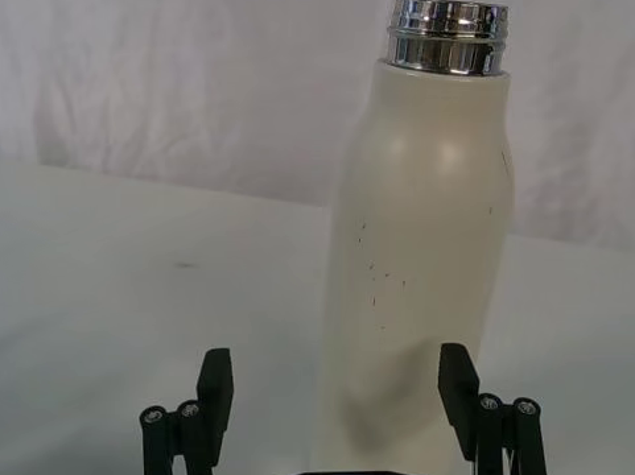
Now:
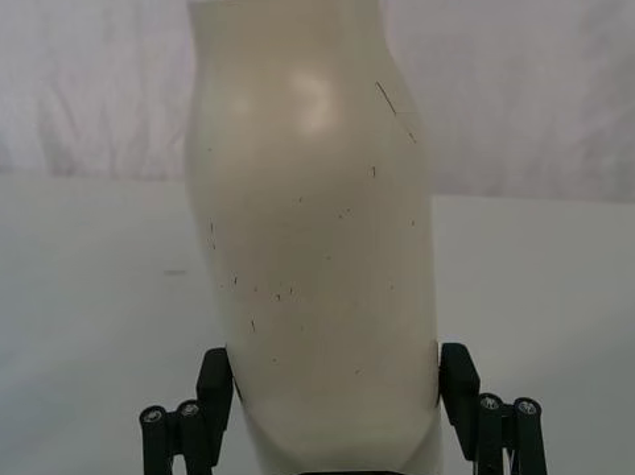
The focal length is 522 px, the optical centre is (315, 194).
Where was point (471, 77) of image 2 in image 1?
hidden
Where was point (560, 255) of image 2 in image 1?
[516, 280]
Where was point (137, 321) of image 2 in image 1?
[155, 306]
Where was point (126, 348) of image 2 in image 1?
[149, 329]
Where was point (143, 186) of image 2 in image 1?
[137, 185]
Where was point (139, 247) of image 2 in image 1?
[144, 241]
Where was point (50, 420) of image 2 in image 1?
[91, 384]
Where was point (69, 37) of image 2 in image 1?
[81, 37]
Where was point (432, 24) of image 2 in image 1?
hidden
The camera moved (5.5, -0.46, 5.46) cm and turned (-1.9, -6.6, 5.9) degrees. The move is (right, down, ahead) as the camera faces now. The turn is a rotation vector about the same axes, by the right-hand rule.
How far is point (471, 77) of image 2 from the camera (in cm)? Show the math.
In image 1: hidden, so can't triangulate
Estimated depth ≈ 48.9 cm
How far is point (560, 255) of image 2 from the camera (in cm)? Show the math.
In image 1: (516, 280)
Lens distortion: small
With the camera's turn undone = (516, 280) rotated by (1.9, 6.6, -5.9) degrees = (595, 241)
Parallax in x = 595 - 560 = 35 px
Pixels from centre = 595 - 315 = 280 px
Depth = (focal length × move right - pixels from centre × move ahead) / parallax = (522 × 5.5 - 280 × 5.46) / 35 = (2871 - 1528.8) / 35 = 1342.2 / 35 = 38.3 cm
